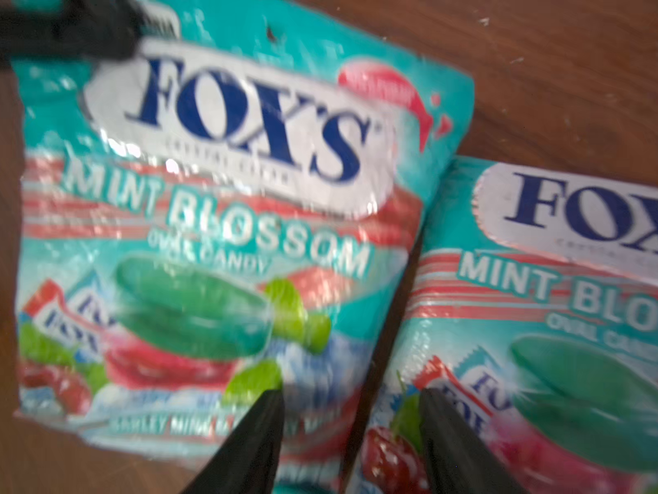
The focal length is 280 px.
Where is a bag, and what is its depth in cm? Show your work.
Location: (235, 165)
Edges: (26, 163), (391, 297)
Apparent size = √((391 − 26)² + (297 − 163)²) = 389 px
Actual size ≈ 12.9 cm
Depth = focal length × actual size / apparent size = 280 × 12.9 / 389 = 9.3 cm
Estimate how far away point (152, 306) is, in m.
0.09
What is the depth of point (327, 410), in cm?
9.7
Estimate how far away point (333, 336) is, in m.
0.09
